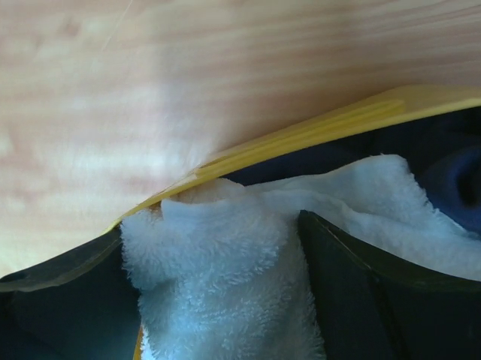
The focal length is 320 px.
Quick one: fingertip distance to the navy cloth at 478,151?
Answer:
approx 131 mm
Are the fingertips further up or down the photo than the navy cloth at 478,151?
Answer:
down
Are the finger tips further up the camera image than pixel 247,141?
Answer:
no
